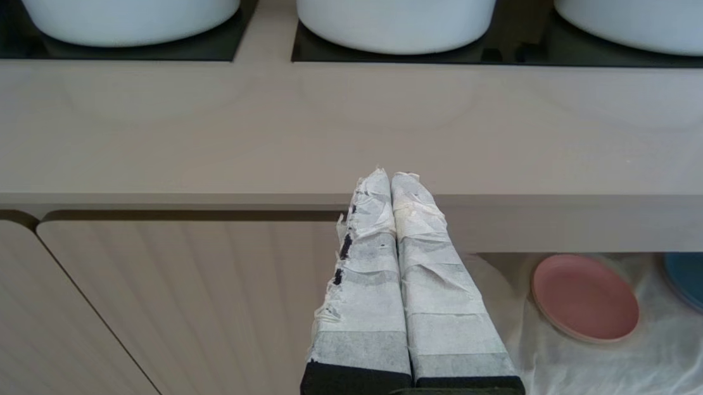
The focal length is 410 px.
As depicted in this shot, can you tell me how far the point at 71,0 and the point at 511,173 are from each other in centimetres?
58.7

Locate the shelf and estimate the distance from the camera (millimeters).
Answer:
[646,371], 733 millimeters

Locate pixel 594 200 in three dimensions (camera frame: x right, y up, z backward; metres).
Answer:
(0.242, -0.004, -0.407)

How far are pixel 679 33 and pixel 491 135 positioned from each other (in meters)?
0.375

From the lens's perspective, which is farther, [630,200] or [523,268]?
[523,268]

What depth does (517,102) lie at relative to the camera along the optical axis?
52.2cm

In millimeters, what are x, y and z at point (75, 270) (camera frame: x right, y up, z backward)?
(-306, -81, -456)

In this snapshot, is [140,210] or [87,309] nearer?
[140,210]

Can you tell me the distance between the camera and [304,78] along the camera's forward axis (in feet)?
1.806

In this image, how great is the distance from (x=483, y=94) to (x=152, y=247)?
0.433 m

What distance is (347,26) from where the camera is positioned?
1.918 feet

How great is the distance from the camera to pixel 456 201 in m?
0.402

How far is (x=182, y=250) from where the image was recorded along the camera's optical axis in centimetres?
43.5

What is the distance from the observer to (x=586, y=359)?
0.727m

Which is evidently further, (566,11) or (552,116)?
(566,11)

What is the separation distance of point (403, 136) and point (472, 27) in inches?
9.99

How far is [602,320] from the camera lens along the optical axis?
29.92 inches

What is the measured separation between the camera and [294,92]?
52.6 cm
